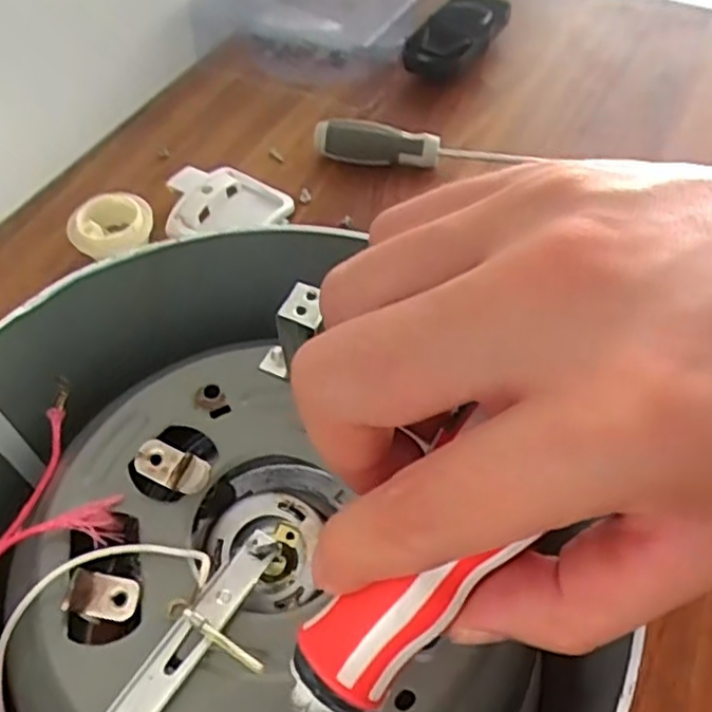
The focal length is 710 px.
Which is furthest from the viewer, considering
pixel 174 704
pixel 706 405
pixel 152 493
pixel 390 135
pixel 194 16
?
pixel 194 16

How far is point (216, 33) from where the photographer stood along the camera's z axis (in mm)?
615

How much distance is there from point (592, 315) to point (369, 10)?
711 mm

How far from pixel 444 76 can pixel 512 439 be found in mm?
549

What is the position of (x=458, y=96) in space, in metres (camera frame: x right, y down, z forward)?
(0.088, -0.223, 0.611)

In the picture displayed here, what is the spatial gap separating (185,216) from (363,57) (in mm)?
214

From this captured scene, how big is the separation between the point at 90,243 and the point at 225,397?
0.264 metres

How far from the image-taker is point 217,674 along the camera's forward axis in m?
0.191

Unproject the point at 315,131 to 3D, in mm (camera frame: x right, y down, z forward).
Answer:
(-30, -168, 532)

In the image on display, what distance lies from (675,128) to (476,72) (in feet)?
0.578

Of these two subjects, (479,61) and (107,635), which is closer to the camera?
(107,635)

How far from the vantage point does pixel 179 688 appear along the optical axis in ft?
0.618

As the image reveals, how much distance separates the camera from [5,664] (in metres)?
0.202

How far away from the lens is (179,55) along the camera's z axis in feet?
2.052

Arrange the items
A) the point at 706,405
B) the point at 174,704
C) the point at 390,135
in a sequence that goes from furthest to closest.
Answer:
the point at 390,135 → the point at 174,704 → the point at 706,405

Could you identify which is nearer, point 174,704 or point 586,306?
point 586,306

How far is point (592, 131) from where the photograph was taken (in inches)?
21.80

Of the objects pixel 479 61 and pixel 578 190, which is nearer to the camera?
pixel 578 190

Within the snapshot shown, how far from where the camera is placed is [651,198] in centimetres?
13.4

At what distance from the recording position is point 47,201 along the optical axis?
0.523 metres

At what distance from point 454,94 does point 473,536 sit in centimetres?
54.6

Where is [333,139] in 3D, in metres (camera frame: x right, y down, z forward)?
(-0.016, -0.157, 0.516)

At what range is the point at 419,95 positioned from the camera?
1.978ft
